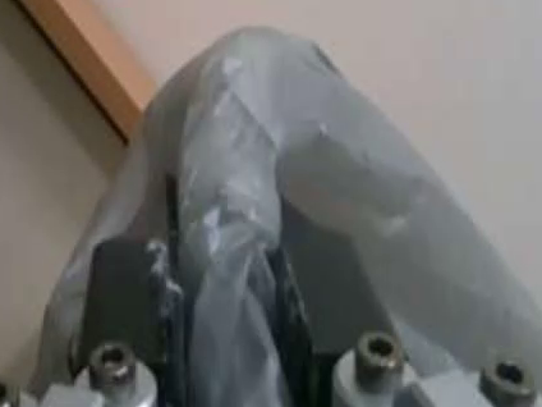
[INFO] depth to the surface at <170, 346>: 0.11 m
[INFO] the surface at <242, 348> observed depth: 0.11 m
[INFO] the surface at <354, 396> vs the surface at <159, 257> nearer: the surface at <354, 396>
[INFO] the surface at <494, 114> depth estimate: 0.69 m
